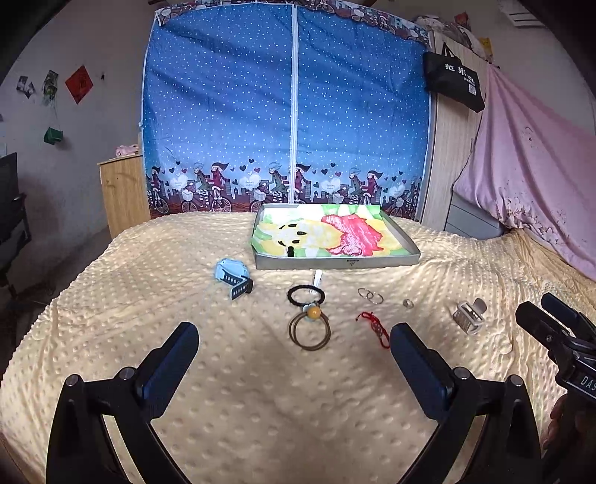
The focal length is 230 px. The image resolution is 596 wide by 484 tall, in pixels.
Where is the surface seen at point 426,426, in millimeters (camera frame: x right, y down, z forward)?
(141, 179, 166)

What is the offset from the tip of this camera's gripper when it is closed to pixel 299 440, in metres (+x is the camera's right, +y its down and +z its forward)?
(0.005, 0.137, 0.038)

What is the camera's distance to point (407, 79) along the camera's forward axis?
0.812 metres

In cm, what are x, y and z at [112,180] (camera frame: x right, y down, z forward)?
(-117.0, -51.0, 106.5)

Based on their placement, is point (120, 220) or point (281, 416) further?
point (120, 220)

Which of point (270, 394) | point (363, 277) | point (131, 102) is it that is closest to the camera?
point (270, 394)

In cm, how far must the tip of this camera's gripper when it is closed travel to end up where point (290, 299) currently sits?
20.9

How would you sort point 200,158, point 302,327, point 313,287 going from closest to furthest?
point 302,327 < point 313,287 < point 200,158

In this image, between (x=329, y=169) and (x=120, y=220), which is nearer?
(x=329, y=169)

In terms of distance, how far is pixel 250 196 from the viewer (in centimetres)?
104.1

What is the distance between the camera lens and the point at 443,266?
0.435 m

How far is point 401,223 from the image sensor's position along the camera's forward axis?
0.630 meters

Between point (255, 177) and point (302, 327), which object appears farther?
point (255, 177)

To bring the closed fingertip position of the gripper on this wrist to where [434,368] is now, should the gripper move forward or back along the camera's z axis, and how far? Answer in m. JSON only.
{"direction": "back", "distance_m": 0.064}

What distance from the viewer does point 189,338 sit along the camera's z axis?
9.3 centimetres

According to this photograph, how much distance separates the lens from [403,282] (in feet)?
1.334

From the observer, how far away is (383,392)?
21.4cm

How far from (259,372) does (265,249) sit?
0.886ft

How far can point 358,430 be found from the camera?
177 mm

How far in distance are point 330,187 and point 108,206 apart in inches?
55.94

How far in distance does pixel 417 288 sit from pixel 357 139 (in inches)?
32.97

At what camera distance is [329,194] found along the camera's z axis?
106.0 cm

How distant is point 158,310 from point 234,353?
0.139 m

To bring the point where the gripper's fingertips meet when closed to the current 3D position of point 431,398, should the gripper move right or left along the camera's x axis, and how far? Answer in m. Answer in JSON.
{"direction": "right", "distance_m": 0.049}

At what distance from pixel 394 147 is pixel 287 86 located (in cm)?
59.8

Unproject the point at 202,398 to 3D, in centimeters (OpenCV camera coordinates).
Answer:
(-9.5, 14.4, 19.2)

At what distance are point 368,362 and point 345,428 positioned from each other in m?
0.092
